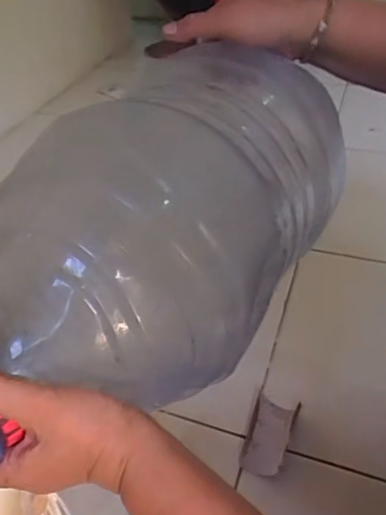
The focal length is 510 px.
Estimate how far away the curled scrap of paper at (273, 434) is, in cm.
62.3
